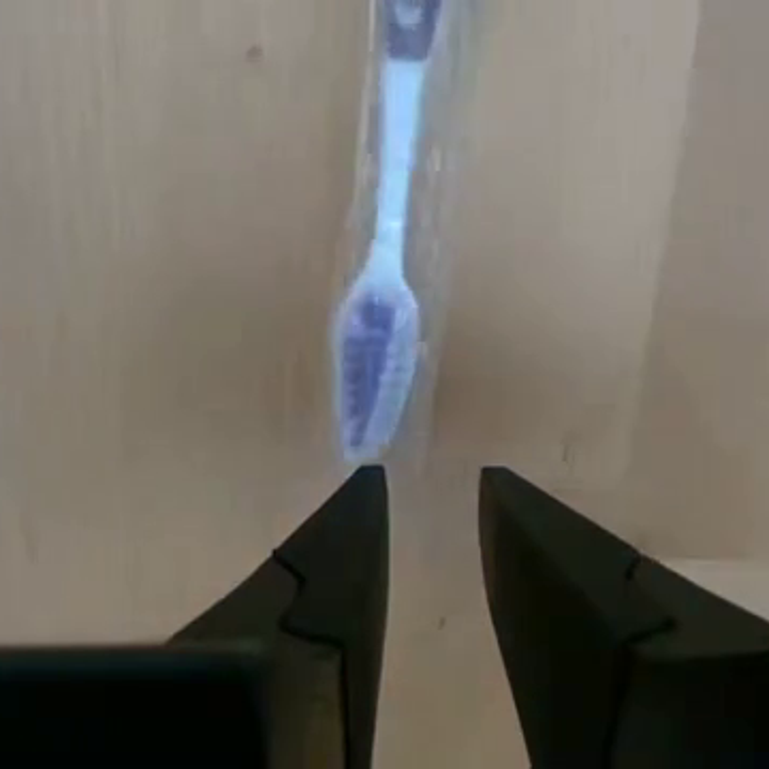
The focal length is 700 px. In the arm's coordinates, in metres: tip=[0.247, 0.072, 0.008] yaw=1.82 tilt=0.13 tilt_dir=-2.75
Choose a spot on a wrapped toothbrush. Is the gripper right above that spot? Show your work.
Wrapped toothbrush: at (383, 321)
Where the gripper would land: (435, 460)
Gap right in the picture ≈ -0.009 m
Gap up in the picture ≈ 0.025 m
Picture right, in the arm's axes = (cos(yaw), sin(yaw)) = (cos(1.82), sin(1.82)) = (-0.247, 0.969)
Picture up, in the arm's axes = (-sin(yaw), cos(yaw)) = (-0.969, -0.247)
Move = gap right * picture right + gap up * picture up = -0.009 * (-0.247, 0.969) + 0.025 * (-0.969, -0.247) = (-0.022, -0.015) m
Target = tip + move = (0.247, 0.072) + (-0.022, -0.015) = (0.225, 0.057) m
Distance to move = sqrt((-0.022)^2 + (-0.015)^2) = 0.027 m
Lined up (within 0.02 m)? 0.027 >= 0.02, so no
